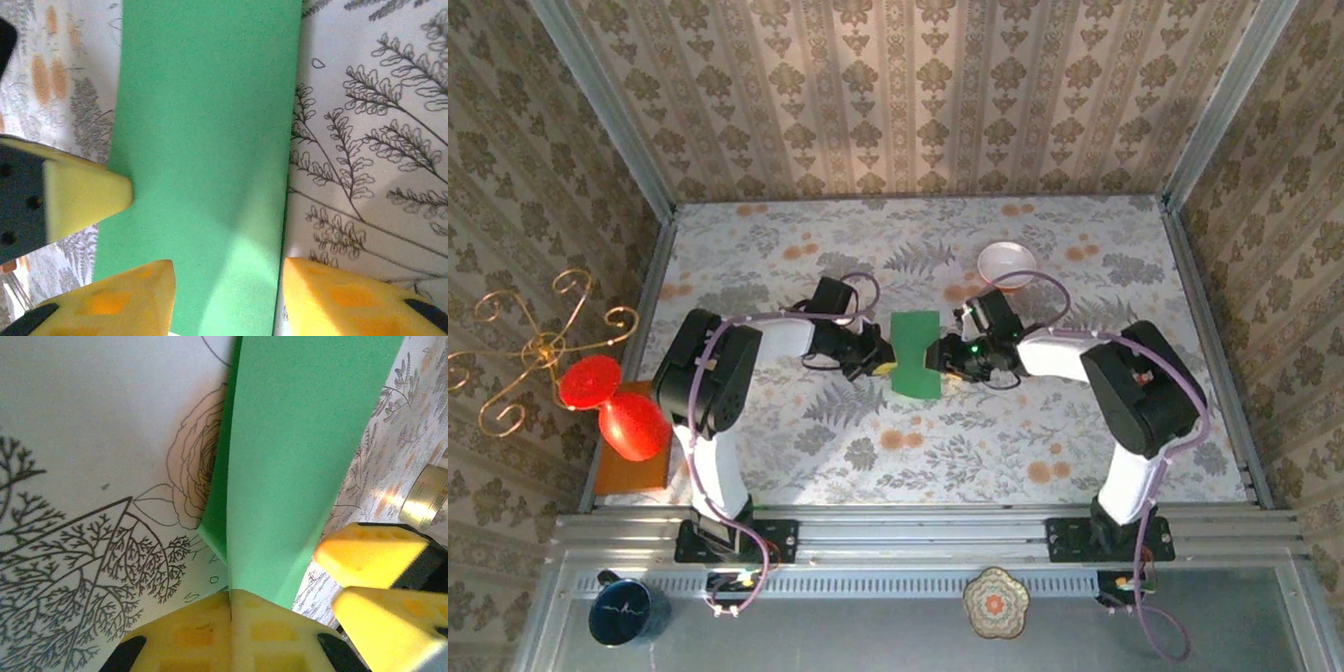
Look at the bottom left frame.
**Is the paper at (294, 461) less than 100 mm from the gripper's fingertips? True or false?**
True.

